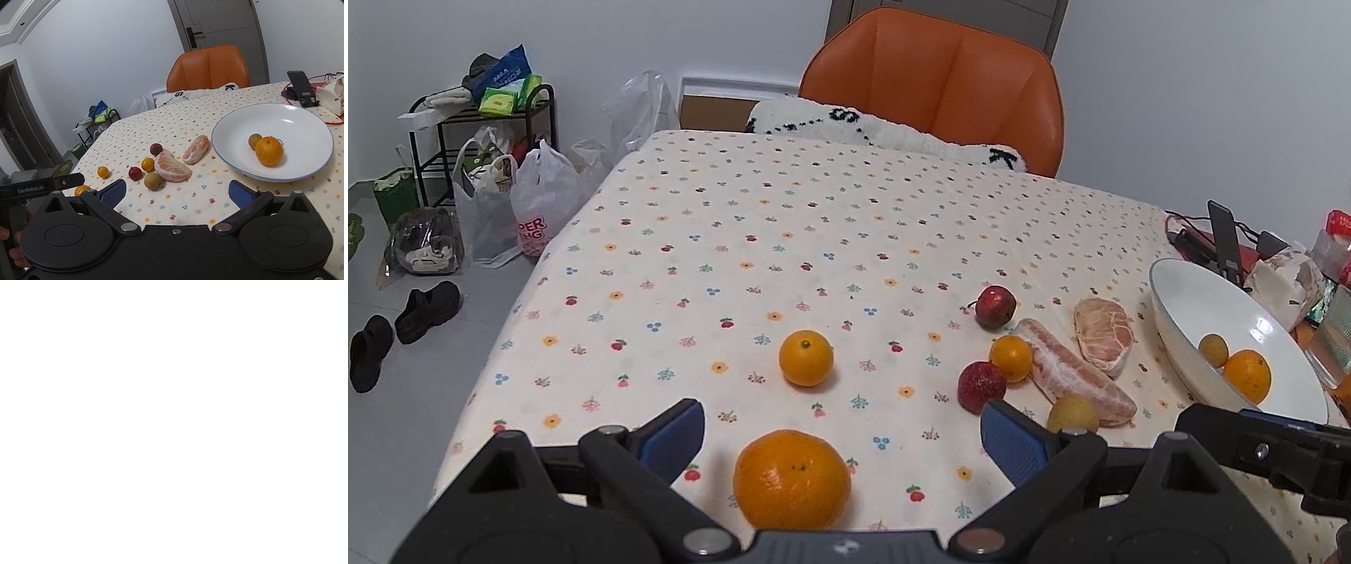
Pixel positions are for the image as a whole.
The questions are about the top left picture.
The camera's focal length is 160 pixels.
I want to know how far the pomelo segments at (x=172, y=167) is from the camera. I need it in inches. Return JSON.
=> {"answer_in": 10.2}
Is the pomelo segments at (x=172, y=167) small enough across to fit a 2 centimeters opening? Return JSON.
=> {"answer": false}
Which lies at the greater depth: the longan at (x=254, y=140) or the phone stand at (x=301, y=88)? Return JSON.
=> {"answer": "phone stand"}
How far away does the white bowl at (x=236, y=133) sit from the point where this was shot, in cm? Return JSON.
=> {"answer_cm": 28.8}
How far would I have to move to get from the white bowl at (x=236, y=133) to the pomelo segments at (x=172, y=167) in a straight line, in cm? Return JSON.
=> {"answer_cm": 13.6}
